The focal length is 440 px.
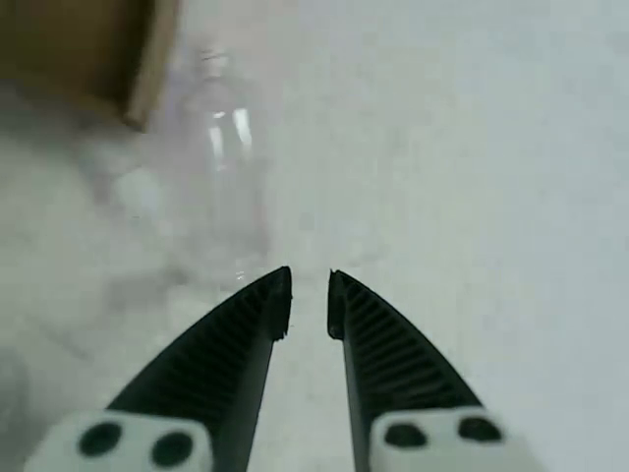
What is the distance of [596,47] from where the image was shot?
1.025 ft

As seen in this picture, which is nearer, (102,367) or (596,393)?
(102,367)

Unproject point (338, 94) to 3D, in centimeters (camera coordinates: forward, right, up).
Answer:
(26.9, 0.9, 8.6)

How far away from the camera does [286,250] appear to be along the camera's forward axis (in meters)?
0.26

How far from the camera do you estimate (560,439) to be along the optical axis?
329 mm

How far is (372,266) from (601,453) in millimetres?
243

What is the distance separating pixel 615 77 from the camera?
1.044ft

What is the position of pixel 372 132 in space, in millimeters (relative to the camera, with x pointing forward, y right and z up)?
(276, 31, 65)

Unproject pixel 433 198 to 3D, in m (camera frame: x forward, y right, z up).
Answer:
(0.288, 0.072, 0.025)

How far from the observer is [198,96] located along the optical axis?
0.816ft

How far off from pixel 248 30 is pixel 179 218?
11.3 cm

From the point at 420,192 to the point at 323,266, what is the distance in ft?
0.26

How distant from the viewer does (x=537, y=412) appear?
322 millimetres

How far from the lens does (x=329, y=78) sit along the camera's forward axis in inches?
10.51

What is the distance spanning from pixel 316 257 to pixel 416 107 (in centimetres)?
11.4

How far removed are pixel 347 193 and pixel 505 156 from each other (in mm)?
113

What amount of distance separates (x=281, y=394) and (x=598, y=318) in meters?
0.24

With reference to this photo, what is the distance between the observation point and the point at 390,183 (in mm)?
280

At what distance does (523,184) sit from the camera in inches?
11.92
